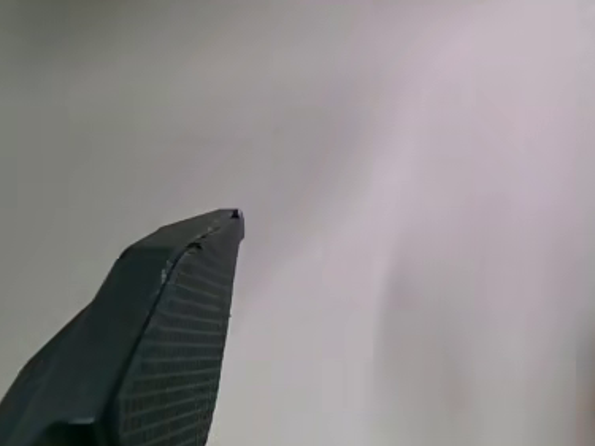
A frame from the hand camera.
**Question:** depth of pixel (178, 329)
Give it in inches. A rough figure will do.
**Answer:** 3 in

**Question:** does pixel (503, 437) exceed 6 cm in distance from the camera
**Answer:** yep

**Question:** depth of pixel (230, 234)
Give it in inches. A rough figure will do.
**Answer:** 4 in

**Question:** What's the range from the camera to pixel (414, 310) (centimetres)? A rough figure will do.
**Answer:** 16 cm

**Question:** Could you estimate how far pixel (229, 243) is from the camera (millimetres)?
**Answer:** 96 mm

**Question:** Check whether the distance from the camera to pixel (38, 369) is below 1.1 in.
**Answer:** nope

